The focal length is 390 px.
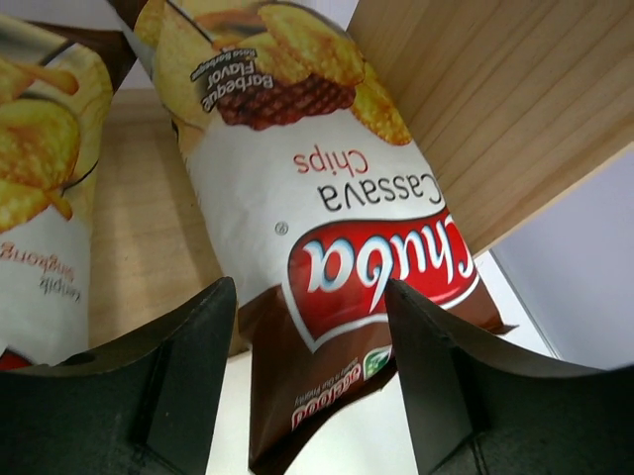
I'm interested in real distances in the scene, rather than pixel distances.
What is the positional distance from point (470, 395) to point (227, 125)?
6.30 inches

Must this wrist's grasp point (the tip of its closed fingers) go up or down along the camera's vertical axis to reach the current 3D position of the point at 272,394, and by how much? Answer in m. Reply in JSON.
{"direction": "down", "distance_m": 0.042}

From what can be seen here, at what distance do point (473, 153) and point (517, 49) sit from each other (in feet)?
0.19

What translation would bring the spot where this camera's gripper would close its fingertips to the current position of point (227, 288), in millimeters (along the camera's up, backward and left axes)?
(2, 12, 31)

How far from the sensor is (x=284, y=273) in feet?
0.53

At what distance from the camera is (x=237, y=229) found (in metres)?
0.18

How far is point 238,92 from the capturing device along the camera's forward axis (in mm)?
189

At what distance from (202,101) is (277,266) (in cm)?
9.4

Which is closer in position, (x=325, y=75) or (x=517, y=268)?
(x=325, y=75)

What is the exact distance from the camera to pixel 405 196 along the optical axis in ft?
0.68

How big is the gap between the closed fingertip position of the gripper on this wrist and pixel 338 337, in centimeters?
2.9

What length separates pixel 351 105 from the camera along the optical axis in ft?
0.71

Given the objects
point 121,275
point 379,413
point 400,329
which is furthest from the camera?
point 379,413

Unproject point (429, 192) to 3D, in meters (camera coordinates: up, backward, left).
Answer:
(0.028, -0.220, -0.063)

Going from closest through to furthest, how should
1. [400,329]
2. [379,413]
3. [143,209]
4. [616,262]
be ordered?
1. [400,329]
2. [143,209]
3. [379,413]
4. [616,262]

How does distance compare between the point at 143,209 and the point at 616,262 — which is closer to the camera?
the point at 143,209

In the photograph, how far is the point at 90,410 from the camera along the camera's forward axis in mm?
55

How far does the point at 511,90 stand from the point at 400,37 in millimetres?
93

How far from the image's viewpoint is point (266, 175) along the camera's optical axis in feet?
0.58

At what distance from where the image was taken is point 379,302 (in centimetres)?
18.3

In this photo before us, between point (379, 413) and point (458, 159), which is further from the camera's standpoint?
point (379, 413)

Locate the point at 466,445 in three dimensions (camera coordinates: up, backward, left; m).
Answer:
(-0.041, -0.076, -0.029)

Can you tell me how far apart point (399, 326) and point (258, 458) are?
0.08 meters

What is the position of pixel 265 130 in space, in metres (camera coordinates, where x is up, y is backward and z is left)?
(0.054, -0.186, 0.025)

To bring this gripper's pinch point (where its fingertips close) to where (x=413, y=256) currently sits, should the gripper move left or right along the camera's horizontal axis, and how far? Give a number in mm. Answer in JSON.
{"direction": "right", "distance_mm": 49}

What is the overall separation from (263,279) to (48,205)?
0.09 metres

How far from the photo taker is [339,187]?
7.35 inches
